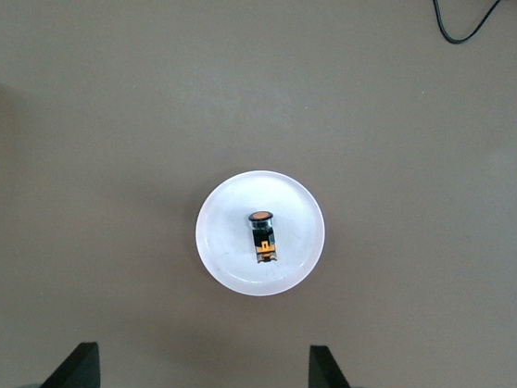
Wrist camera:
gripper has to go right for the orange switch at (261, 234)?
Yep
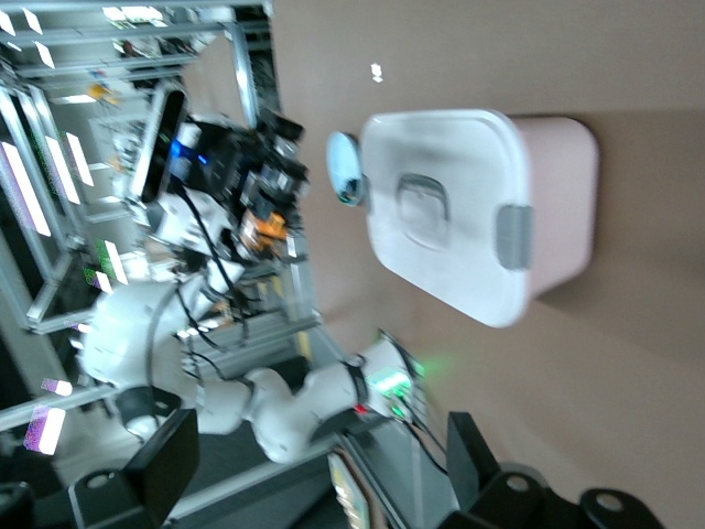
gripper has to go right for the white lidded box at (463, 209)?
Yep
